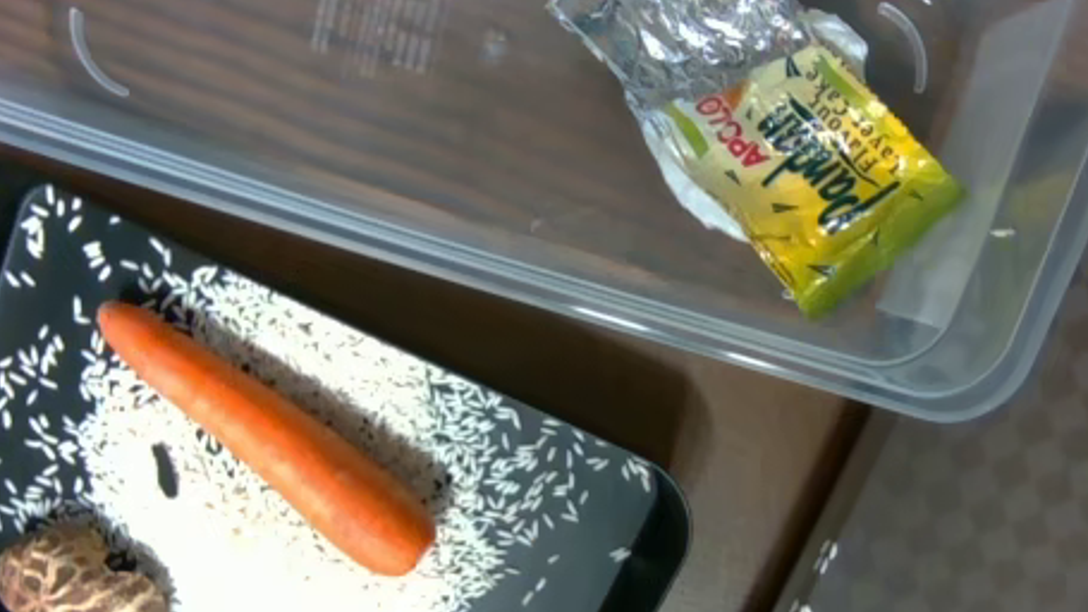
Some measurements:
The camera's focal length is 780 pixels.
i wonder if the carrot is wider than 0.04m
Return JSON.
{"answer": false}
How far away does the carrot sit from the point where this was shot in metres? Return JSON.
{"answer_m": 0.261}
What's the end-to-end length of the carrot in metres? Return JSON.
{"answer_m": 0.139}
